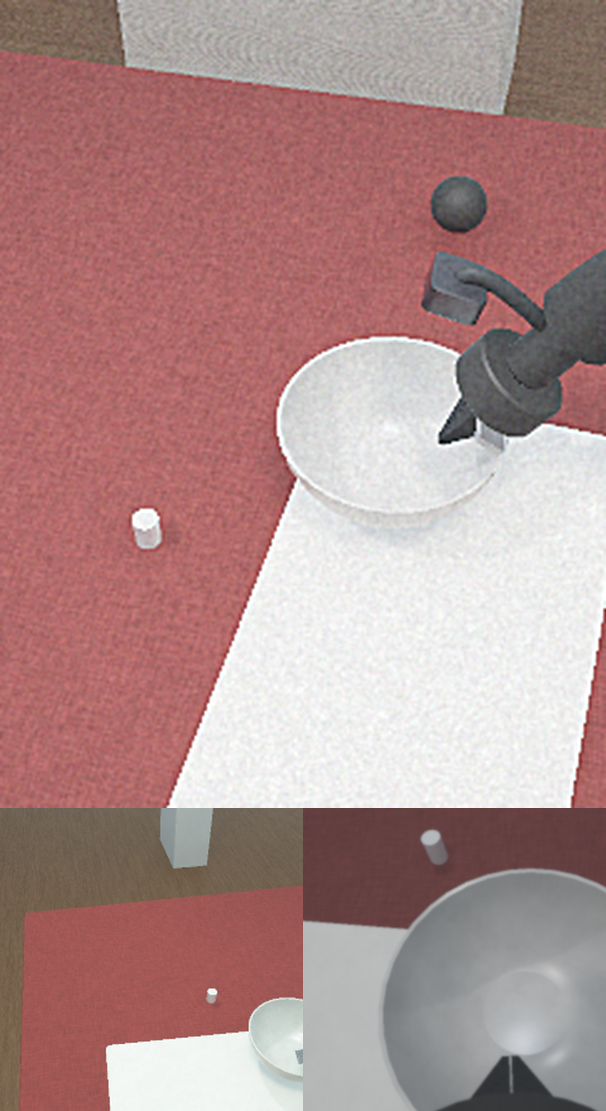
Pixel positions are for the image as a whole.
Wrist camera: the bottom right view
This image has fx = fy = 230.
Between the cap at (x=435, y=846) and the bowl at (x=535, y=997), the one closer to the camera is the bowl.
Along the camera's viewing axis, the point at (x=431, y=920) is 0.178 meters out.
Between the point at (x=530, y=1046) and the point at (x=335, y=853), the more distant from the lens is the point at (x=335, y=853).
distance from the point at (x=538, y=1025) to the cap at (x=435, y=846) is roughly 0.215 meters
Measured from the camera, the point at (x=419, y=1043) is 0.166 meters away.
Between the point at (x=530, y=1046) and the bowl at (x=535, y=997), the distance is 0.043 meters.
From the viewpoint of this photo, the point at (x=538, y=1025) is 0.179 meters away.
